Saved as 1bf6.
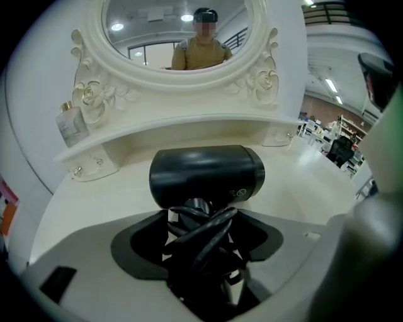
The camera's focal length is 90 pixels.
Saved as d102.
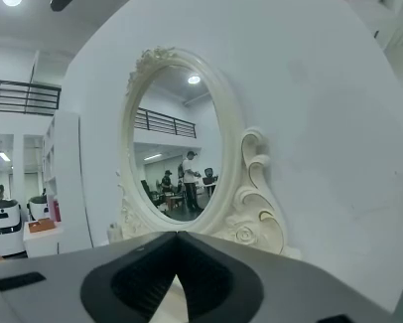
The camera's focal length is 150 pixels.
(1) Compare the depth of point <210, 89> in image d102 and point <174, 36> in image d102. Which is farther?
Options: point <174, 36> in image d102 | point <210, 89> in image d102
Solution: point <174, 36> in image d102
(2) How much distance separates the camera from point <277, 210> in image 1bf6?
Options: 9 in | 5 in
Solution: 5 in
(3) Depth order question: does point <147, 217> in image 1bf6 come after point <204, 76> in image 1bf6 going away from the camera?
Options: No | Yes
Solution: No
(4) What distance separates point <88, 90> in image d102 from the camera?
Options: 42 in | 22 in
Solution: 42 in
